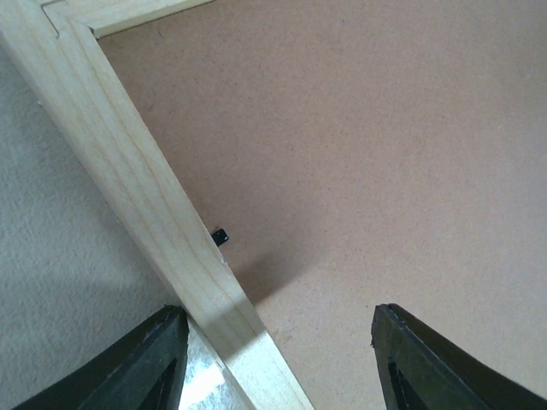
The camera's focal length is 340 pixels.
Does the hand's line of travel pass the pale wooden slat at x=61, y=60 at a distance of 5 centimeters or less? no
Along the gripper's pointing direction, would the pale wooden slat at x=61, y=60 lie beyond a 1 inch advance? no
